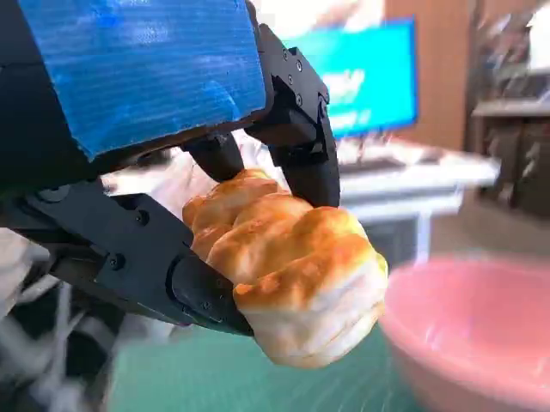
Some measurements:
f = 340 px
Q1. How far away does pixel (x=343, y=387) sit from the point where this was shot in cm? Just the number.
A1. 33.0

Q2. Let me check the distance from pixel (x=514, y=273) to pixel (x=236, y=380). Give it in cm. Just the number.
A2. 30.2

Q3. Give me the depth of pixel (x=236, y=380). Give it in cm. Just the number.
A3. 34.8

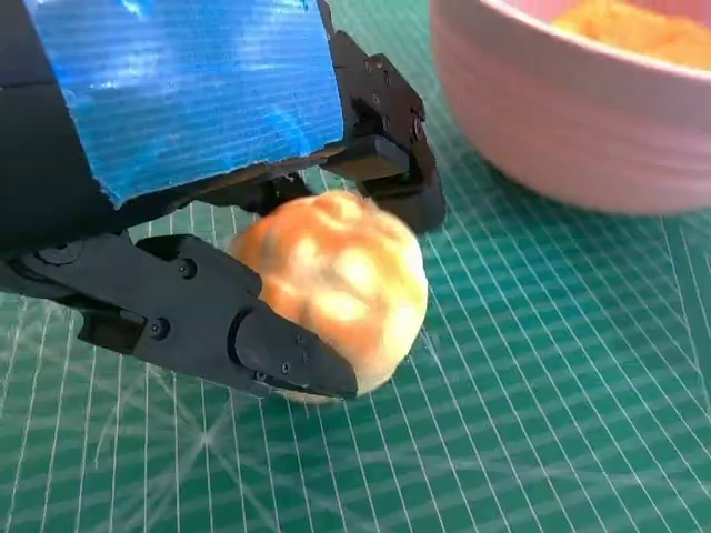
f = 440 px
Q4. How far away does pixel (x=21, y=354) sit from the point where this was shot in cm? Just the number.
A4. 16.5

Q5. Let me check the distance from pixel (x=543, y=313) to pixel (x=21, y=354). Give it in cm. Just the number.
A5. 21.0

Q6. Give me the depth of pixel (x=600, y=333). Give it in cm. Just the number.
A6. 18.0

